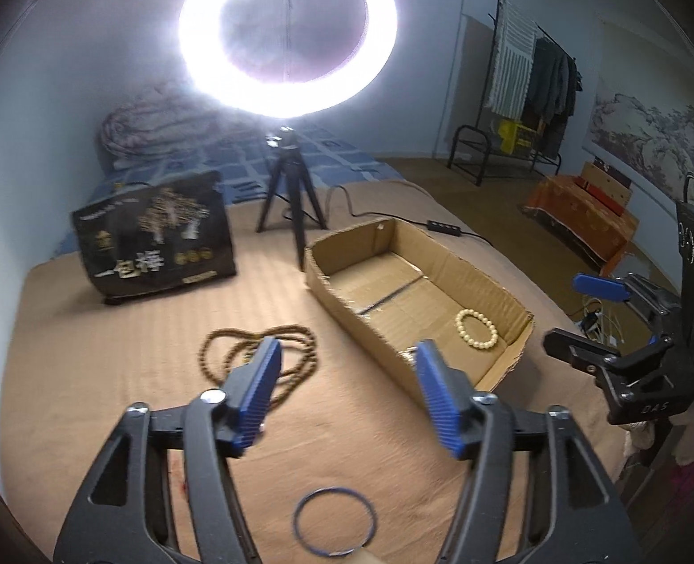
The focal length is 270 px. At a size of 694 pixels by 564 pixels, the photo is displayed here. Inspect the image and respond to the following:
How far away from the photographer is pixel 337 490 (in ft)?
0.631

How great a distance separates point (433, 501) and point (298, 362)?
20.6cm

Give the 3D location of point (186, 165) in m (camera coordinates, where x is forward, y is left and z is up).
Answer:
(0.739, 0.534, 0.383)

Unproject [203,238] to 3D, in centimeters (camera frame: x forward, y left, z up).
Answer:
(32.6, 19.1, 5.6)

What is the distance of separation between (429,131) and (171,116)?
1847mm

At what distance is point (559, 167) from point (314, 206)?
3169 millimetres

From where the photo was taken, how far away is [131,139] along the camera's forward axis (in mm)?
686

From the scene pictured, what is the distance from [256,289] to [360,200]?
0.331m

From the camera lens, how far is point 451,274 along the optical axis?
14.55 inches

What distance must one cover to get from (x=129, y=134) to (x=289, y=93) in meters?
0.891

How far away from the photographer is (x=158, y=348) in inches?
10.70

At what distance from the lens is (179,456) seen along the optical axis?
0.189 metres

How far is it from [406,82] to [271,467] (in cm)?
210.1

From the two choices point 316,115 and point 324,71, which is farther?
point 316,115

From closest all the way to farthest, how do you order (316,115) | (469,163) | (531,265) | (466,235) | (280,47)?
(280,47) < (466,235) < (531,265) < (316,115) < (469,163)

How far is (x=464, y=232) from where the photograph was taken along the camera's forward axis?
51.8 cm

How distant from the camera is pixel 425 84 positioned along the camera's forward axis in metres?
1.573

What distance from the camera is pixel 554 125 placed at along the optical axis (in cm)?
160.0

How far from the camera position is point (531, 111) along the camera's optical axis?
63.66 inches

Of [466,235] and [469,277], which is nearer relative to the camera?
[469,277]

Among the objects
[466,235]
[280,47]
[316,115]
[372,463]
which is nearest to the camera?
[372,463]

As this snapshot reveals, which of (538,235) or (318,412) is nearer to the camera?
(318,412)

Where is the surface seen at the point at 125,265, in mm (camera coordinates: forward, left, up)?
(288, 307, 20)
